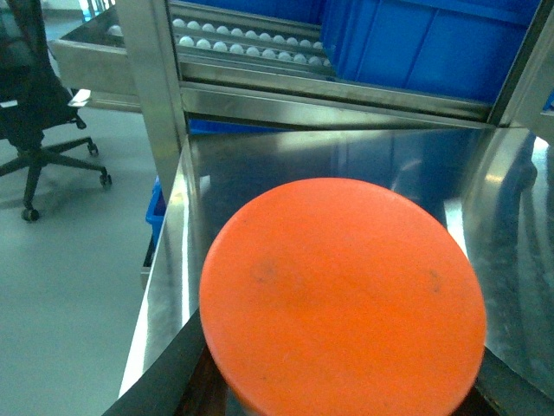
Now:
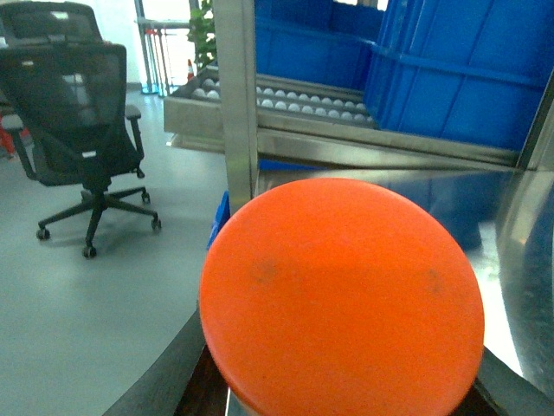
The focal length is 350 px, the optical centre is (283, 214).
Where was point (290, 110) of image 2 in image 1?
[231, 53]
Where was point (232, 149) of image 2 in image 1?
[150, 110]
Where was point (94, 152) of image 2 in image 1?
[15, 102]
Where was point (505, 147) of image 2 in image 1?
[476, 99]
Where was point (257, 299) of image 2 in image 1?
moved
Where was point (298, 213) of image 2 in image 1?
moved
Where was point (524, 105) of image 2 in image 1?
[502, 47]
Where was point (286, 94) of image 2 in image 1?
[228, 29]
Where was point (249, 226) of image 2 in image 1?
moved
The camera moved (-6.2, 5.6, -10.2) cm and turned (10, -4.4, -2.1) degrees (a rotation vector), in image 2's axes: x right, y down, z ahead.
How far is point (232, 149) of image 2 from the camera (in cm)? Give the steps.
In image 1: (150, 110)
Lens distortion: small
Without the rotation = (150, 110) rotated by (-10, 4.4, 2.1) degrees = (187, 172)
Parallax in x = 187 − 232 = -45 px
Pixels from centre = 187 − 283 = -96 px
Depth = (focal length × move right − pixels from centre × move ahead) ÷ parallax = (350 × (-6.2) − (-96) × (-10.2)) ÷ (-45) = (-2170 − 979.2) ÷ (-45) = -3149.2 ÷ (-45) = 70.0 cm
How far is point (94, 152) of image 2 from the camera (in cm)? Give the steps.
In image 1: (15, 102)
Lens distortion: small
Without the rotation = (15, 102) rotated by (-10, 4.4, 2.1) degrees = (67, 162)
Parallax in x = 67 − 94 = -27 px
Pixels from centre = 67 − 283 = -216 px
Depth = (focal length × move right − pixels from centre × move ahead) ÷ parallax = (350 × (-6.2) − (-216) × (-10.2)) ÷ (-27) = (-2170 − 2203.2) ÷ (-27) = -4373.2 ÷ (-27) = 162.0 cm
